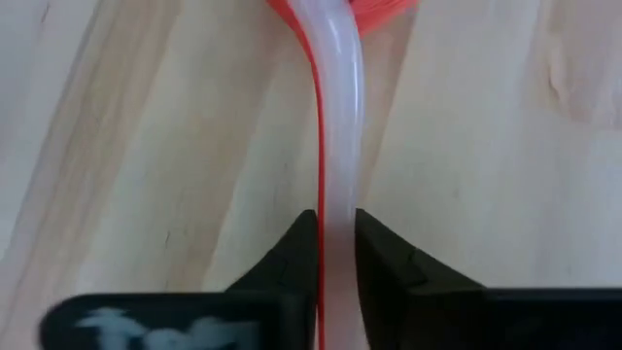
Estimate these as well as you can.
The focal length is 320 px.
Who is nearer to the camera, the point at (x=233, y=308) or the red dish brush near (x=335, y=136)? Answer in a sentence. The nearer to the camera, of the point at (x=233, y=308) and the red dish brush near (x=335, y=136), is the point at (x=233, y=308).
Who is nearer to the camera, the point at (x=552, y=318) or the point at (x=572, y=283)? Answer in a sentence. The nearer to the camera, of the point at (x=552, y=318) and the point at (x=572, y=283), is the point at (x=552, y=318).
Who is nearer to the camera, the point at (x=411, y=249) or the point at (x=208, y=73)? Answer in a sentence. The nearer to the camera, of the point at (x=411, y=249) and the point at (x=208, y=73), is the point at (x=411, y=249).
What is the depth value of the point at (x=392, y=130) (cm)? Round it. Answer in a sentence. The estimated depth of the point at (x=392, y=130) from the camera is 11 centimetres.
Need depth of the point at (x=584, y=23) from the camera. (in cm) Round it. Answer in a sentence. In camera coordinates, the point at (x=584, y=23) has a depth of 12 centimetres.
